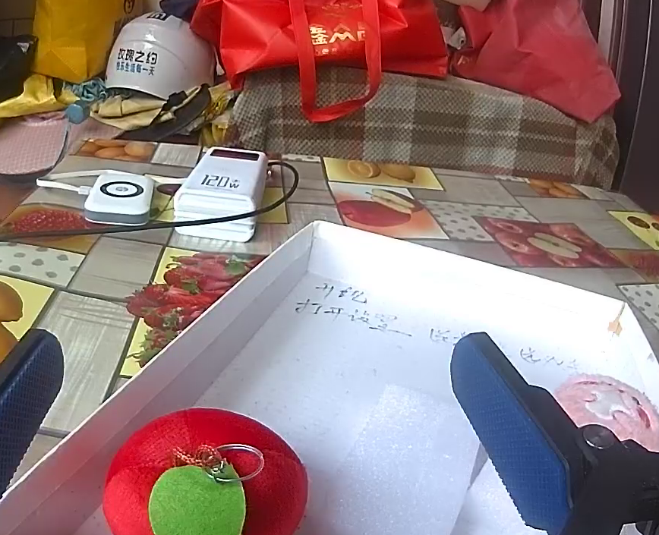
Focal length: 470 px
For the surface at (497, 341) and the surface at (320, 36), whose distance to the camera is larger?
The surface at (320, 36).
How long would a straight line from the surface at (301, 347) to the surface at (497, 341) be?
5.3 inches.
Work out how far the surface at (18, 89) is from the camera's viewpoint.
26.2 inches.
From the camera, how far is the surface at (301, 347)?
10.5 inches.
I'd like to know the distance between the surface at (478, 85) and the surface at (247, 347).
26.9 inches.
Is the surface at (253, 39) less than 10 inches from the camera?
No.
